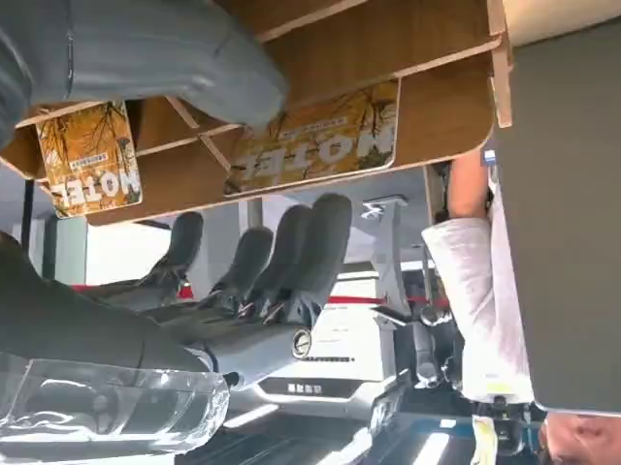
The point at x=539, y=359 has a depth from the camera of 21.1 cm.
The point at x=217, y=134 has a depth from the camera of 15.8 cm.
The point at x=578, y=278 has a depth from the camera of 22.4 cm.
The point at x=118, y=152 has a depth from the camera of 16.8 cm.
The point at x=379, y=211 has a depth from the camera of 324.8 cm.
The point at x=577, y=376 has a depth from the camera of 20.3 cm.
